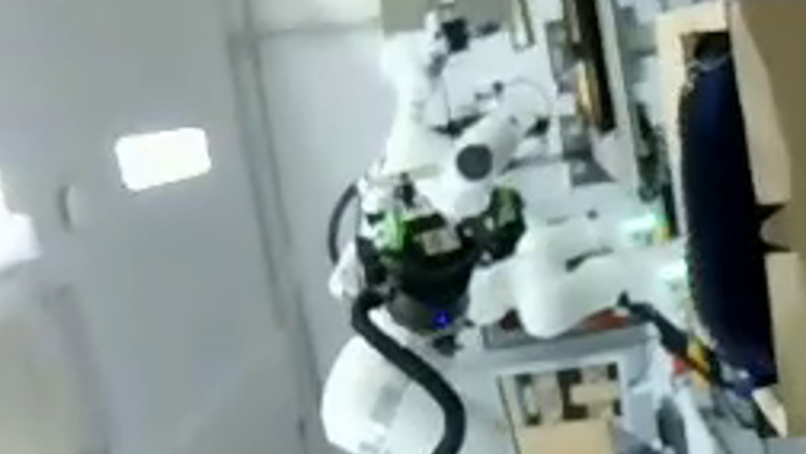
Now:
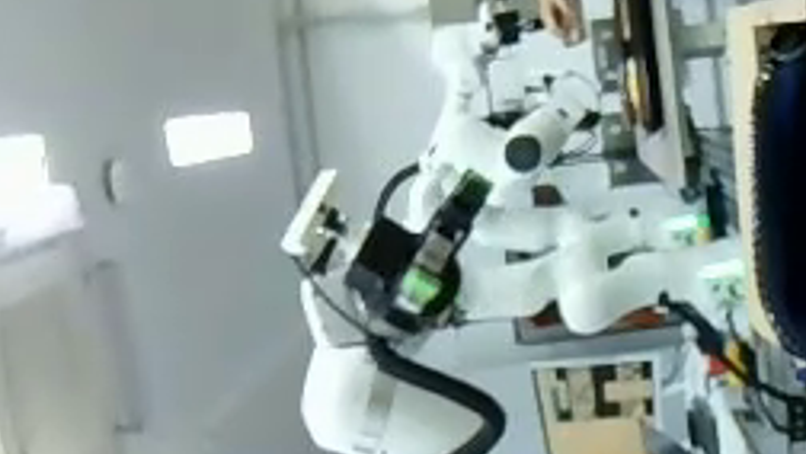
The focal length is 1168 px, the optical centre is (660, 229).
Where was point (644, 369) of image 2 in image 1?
[610, 370]
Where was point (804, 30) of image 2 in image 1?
[724, 38]
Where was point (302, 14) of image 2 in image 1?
[253, 27]
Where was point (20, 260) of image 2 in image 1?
out of view
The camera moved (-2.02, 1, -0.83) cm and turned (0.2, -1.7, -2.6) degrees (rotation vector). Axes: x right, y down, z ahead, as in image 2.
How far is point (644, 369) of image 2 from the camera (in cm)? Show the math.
In image 1: (610, 370)
Lens distortion: small
Corrected for the turn = (610, 370) rotated by (-0.2, 1.7, 2.6) degrees = (638, 372)
Parallax in x = 638 − 644 = -6 px, too small to triangulate
Estimated depth ≈ 348.1 cm
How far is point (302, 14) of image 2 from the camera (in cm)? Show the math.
In image 1: (253, 27)
Lens distortion: too large to triangulate
Estimated depth ≈ 570.7 cm
